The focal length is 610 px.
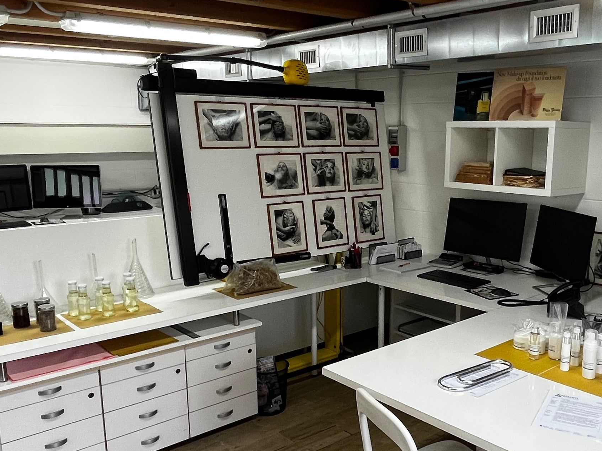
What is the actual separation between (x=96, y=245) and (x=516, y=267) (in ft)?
8.12

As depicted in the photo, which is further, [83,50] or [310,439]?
[83,50]

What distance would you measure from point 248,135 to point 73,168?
3.28m

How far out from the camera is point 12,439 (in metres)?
2.81

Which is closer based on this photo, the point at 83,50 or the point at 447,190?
the point at 447,190

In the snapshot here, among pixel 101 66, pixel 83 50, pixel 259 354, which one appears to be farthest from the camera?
pixel 101 66

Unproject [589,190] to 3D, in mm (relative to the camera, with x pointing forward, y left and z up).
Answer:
(3338, -1657, 206)

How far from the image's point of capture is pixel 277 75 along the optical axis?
5048mm

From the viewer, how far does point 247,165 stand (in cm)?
360

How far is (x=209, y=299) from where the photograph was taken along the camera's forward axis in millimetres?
3475

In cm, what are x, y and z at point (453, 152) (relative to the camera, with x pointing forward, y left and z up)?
(369, -95, 45)

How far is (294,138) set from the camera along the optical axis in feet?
12.5

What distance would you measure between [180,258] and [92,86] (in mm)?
4036

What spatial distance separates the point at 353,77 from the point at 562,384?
3.47 meters

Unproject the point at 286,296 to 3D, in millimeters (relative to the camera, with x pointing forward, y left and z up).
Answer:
(3538, 76, -414)

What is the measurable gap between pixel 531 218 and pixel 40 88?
499cm

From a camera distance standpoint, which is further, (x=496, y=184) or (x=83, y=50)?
(x=83, y=50)

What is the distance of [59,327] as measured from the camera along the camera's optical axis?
10.1ft

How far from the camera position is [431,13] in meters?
3.39

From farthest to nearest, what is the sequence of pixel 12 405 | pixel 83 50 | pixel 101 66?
pixel 101 66 > pixel 83 50 > pixel 12 405

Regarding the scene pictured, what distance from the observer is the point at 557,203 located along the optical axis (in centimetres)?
354

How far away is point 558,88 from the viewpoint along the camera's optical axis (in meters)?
3.24

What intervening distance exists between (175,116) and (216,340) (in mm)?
1204
